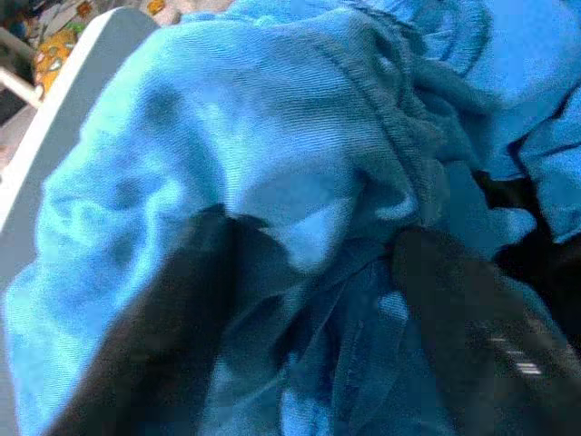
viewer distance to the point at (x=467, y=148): 142 mm.
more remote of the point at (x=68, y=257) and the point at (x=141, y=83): The point at (x=68, y=257).
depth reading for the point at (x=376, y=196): 94 mm.
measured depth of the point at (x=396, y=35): 110 mm.
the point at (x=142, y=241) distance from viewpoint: 106 mm.
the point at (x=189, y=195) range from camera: 97 mm.
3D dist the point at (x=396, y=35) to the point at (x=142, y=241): 96 mm.
